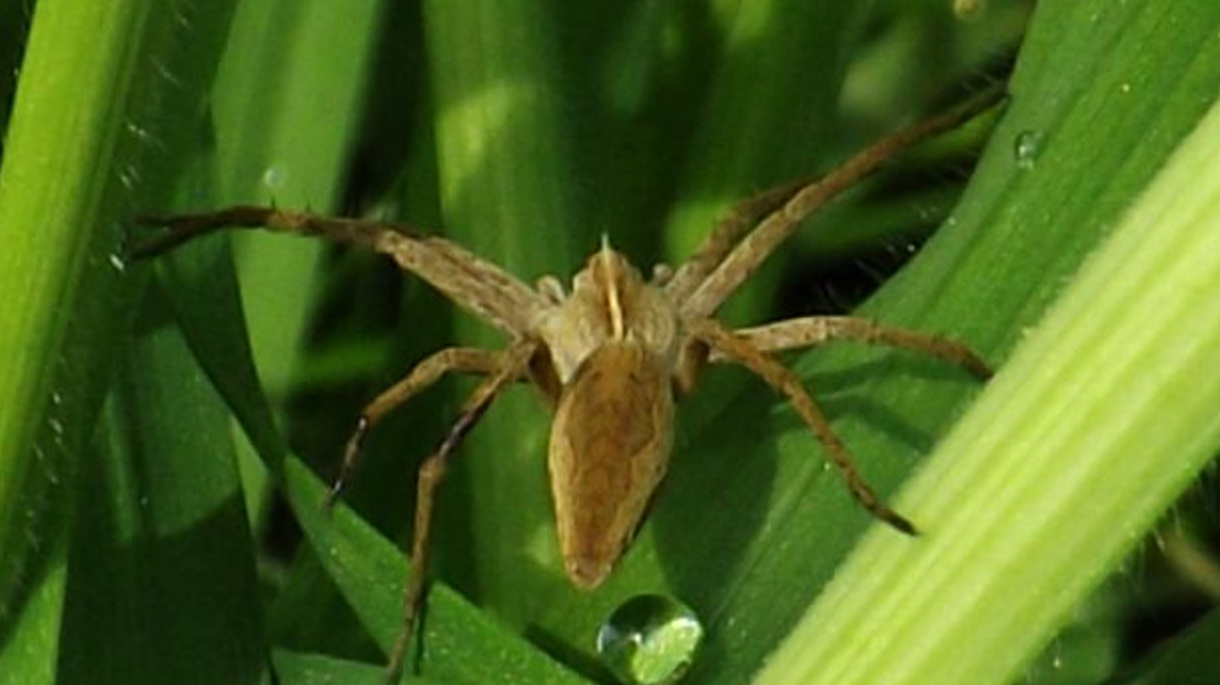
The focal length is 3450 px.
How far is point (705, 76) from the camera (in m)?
0.154
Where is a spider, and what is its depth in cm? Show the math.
Location: (604, 352)
Endpoints: (132, 254), (967, 346)
Span in the image = √((967 − 132)² + (346 − 254)²) = 840 px
Physical span ≈ 3.5 cm
Depth = focal length × physical span / span in the image = 3450 × 3.5 / 840 = 14.4 cm
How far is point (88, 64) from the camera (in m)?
0.117
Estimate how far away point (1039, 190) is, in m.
0.133
